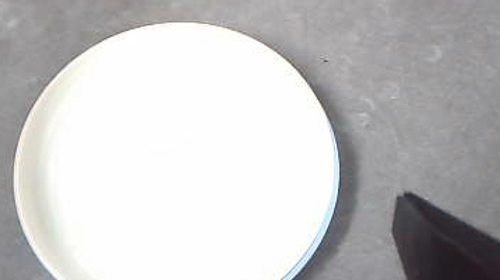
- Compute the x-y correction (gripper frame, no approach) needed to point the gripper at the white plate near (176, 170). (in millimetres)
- Move the gripper 11 millimetres to the right and 149 millimetres down.
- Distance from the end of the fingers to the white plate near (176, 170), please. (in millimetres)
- About 305 millimetres straight-line.
